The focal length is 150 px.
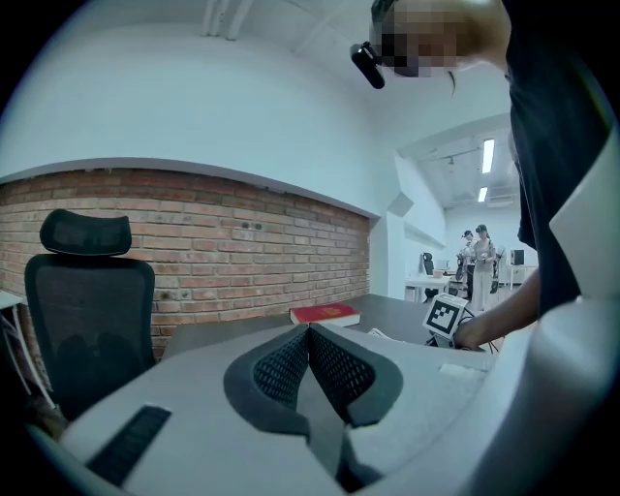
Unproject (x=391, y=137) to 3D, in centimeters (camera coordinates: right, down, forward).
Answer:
(88.8, -122.5, 123.9)

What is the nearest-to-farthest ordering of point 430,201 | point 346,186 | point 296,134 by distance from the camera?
point 296,134 < point 346,186 < point 430,201

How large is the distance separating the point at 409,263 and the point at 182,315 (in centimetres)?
272.1

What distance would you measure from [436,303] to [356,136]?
5.037 ft

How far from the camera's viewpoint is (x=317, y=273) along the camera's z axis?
3.327 ft

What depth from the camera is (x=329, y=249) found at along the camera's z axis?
3.590ft

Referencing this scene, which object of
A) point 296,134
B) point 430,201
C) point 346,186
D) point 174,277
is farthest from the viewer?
point 430,201

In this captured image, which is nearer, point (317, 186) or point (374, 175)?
point (317, 186)

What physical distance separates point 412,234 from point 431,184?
2.326m

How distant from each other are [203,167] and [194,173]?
0.417 ft

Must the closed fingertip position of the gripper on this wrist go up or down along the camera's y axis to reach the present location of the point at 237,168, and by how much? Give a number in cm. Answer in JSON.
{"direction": "up", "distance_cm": 44.0}

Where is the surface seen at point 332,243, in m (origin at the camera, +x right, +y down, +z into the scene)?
(0.174, -0.045, 1.111)

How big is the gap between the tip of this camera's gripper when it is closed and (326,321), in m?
0.494

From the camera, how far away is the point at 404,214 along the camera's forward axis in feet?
4.774

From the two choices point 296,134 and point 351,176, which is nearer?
point 296,134

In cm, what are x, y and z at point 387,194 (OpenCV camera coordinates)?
(72.3, -52.1, 123.9)

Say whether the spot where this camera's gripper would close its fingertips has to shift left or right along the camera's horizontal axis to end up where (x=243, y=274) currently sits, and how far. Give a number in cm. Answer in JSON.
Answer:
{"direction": "left", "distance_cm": 36.2}

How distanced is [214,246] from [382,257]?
1.326 m

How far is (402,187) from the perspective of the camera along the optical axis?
1.169 m

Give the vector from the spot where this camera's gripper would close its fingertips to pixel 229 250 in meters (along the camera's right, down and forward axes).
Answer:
(-0.425, -0.049, 0.591)

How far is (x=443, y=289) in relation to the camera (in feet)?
4.308

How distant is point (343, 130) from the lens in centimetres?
106.7

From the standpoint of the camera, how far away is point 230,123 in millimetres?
564

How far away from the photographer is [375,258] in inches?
53.18

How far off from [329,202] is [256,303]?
81.8 cm

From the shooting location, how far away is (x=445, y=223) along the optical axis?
400.0cm

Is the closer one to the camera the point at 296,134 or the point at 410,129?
the point at 296,134
